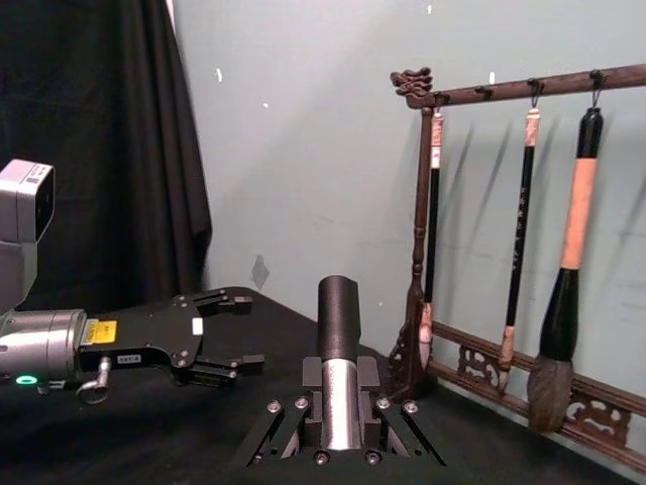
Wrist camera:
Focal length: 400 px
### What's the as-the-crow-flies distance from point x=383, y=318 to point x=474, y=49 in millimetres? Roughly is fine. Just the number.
355

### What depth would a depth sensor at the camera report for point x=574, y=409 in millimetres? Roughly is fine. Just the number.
329

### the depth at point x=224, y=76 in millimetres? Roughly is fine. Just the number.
826

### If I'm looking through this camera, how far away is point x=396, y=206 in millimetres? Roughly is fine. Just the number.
522

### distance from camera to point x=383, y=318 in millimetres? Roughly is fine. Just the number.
567

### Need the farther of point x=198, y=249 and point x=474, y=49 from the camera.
point x=198, y=249

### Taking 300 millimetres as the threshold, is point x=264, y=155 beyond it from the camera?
Yep.

